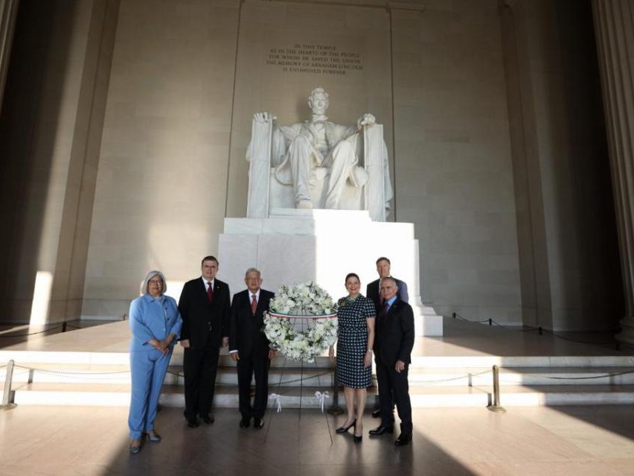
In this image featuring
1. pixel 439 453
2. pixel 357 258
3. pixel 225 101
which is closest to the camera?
pixel 439 453

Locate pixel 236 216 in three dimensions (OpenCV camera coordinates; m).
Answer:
(-1.86, -0.50, 8.93)

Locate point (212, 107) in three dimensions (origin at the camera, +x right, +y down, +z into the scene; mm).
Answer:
(-2552, -3177, 9470)

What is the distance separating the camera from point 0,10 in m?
5.72

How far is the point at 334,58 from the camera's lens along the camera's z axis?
10062 millimetres

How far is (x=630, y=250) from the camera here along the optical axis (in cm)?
593

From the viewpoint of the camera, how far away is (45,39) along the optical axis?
831 cm

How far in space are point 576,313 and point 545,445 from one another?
21.4 ft

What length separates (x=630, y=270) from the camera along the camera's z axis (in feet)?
19.4

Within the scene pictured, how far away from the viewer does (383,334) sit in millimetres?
2959

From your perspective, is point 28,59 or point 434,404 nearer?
point 434,404

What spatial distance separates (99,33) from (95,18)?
30 cm

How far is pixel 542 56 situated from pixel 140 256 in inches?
408

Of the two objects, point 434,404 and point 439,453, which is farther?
point 434,404

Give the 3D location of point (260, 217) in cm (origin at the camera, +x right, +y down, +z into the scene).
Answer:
(-90, -32, 618)

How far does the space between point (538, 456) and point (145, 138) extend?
9390mm

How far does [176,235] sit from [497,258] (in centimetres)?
753

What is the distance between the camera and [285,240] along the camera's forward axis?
5746mm

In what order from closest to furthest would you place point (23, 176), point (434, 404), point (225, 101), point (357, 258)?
point (434, 404)
point (357, 258)
point (23, 176)
point (225, 101)

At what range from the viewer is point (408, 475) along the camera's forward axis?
7.69ft

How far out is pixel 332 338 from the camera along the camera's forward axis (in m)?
2.96

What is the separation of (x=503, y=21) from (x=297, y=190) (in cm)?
823
